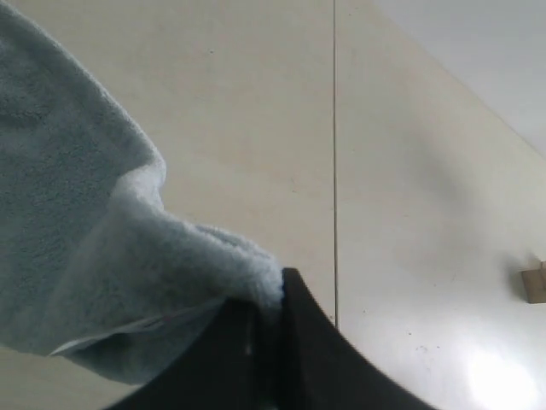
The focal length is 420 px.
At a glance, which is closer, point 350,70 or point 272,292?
point 272,292

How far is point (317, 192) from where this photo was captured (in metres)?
0.475

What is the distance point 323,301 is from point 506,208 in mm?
576

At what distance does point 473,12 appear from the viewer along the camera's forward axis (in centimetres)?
71.4

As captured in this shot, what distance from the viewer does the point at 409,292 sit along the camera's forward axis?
536 mm

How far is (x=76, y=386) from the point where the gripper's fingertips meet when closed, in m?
0.209

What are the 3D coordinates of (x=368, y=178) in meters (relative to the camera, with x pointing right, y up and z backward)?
(0.128, 0.012, -0.552)

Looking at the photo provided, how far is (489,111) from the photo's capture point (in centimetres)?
93.7

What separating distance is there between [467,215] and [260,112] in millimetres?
449

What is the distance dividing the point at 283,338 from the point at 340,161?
440 mm

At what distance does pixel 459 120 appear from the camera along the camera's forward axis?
2.662 ft

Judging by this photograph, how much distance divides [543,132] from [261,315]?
1.136 meters

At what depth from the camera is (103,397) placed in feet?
0.899

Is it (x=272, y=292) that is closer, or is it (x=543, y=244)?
(x=272, y=292)

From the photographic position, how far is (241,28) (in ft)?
1.540

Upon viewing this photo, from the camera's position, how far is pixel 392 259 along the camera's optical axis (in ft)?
1.747

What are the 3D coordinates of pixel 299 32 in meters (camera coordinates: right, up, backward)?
(0.036, 0.198, -0.542)

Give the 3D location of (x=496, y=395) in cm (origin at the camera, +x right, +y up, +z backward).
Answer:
(32.3, -29.7, -60.6)

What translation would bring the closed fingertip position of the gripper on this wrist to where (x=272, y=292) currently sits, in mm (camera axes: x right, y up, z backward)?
(1, 7, 22)

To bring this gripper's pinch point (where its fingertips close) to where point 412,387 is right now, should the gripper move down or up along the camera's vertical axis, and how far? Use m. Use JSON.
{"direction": "down", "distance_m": 0.198}

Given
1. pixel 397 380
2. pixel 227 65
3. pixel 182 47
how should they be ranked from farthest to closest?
pixel 397 380 → pixel 227 65 → pixel 182 47

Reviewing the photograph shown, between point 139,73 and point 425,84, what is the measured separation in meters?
0.558

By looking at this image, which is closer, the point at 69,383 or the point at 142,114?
the point at 69,383

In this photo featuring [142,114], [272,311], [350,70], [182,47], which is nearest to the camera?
[272,311]

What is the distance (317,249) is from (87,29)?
0.974 ft

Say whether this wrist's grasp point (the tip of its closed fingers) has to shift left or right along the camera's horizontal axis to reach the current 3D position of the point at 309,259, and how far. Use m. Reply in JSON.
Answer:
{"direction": "right", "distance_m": 0.040}

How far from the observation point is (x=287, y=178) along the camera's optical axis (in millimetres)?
449
